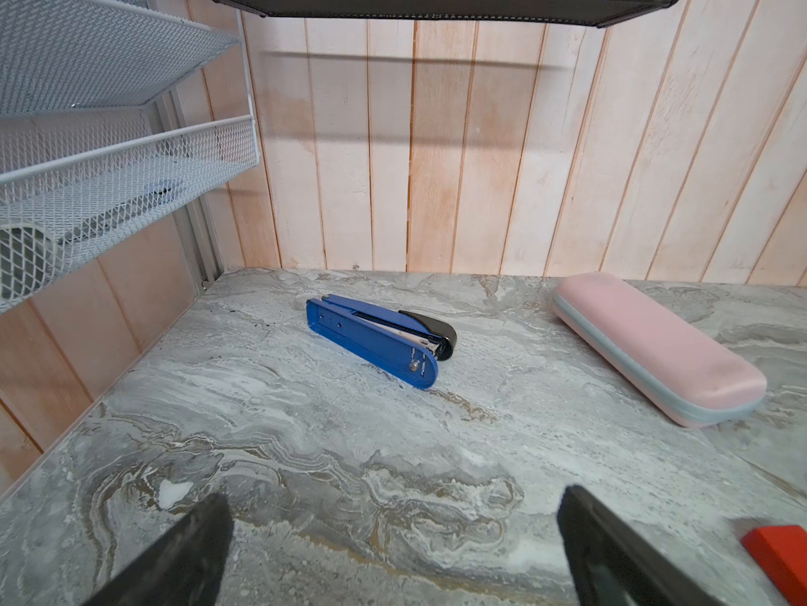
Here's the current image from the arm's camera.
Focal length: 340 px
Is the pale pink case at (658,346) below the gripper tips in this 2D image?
No.

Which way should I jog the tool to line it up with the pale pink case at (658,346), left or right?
Right.

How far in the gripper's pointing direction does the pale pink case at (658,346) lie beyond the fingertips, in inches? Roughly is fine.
Approx. 7in.

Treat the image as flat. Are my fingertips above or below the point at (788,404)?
Below.

